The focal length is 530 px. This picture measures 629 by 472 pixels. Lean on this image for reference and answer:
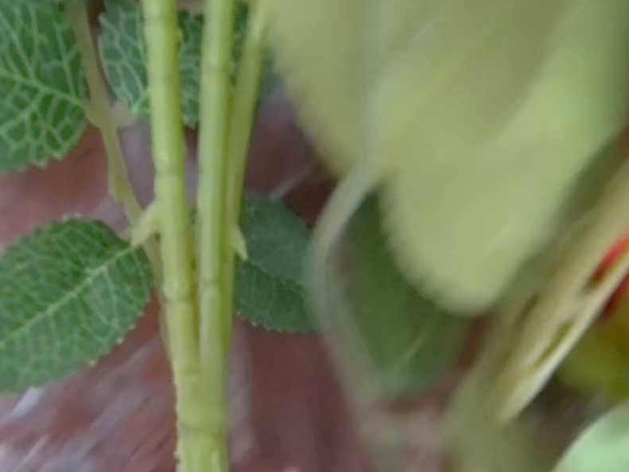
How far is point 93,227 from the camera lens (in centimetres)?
8.4

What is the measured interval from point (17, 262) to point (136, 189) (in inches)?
0.86

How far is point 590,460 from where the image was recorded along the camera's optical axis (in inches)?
3.26

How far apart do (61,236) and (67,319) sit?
1.3 cm

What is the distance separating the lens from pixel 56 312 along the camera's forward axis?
3.01 inches

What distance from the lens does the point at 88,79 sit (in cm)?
8.1

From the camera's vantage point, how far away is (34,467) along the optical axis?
0.264 ft

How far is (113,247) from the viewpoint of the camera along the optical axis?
0.272ft

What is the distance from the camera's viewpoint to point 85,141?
0.279 ft

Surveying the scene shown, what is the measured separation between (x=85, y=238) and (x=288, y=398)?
0.144 ft

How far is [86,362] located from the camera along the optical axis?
81 mm

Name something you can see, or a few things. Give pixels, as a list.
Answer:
- green stems [182,338]

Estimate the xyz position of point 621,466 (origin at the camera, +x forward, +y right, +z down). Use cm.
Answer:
(8.1, 4.3, 3.1)

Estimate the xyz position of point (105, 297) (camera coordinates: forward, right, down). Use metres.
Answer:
(0.081, -0.034, 0.009)

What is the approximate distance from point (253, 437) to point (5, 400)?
4.3 cm
